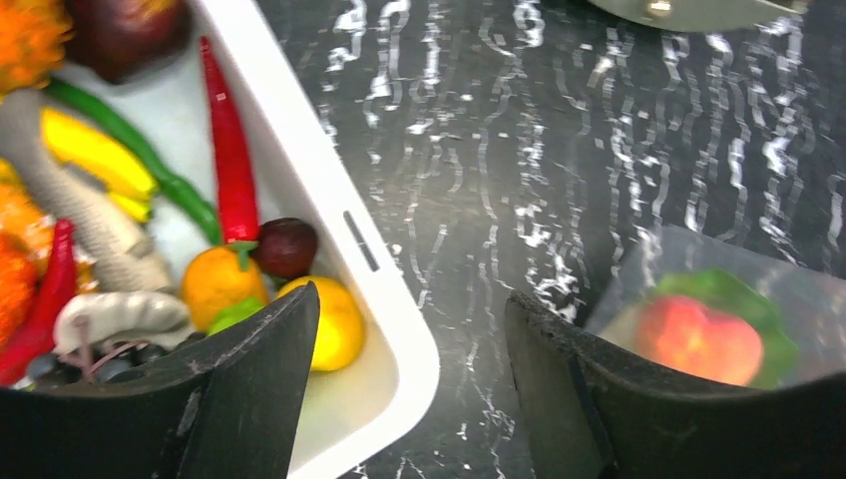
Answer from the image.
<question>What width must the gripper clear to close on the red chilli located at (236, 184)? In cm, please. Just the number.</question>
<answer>2.5</answer>
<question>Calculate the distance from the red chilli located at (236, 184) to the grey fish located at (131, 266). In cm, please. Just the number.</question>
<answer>9.2</answer>
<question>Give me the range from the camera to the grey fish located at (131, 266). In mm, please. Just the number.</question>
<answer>298</answer>
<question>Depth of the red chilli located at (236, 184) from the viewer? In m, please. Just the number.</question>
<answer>0.320</answer>
